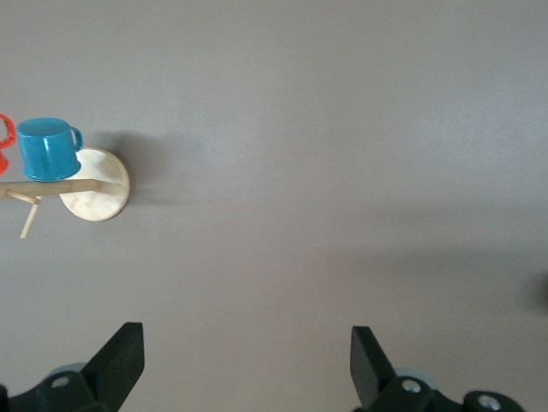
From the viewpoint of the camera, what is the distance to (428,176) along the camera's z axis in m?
0.60

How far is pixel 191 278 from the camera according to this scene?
643 mm

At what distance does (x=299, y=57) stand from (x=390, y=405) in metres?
0.58

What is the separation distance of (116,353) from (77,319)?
2.136 feet

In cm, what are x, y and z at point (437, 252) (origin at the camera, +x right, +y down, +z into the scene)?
(28.1, 8.0, 60.8)

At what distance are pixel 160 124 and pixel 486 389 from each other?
0.75 meters

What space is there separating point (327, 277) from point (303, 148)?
0.752 ft

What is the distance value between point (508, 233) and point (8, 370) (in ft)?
3.19

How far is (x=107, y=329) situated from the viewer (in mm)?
665

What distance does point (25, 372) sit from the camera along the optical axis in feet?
2.25

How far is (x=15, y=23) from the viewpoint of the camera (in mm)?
615

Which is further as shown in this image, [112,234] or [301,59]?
[112,234]

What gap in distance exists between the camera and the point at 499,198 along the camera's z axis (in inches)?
23.29

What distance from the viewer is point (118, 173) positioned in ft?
2.03

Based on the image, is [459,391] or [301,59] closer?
[301,59]

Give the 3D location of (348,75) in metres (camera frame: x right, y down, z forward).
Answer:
(0.123, -0.216, 0.588)

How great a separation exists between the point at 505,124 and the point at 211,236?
1.732ft

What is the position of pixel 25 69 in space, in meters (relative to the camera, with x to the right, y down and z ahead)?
(-0.442, -0.242, 0.623)

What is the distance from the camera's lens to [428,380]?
0.63m

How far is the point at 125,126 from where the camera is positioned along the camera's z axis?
24.46 inches
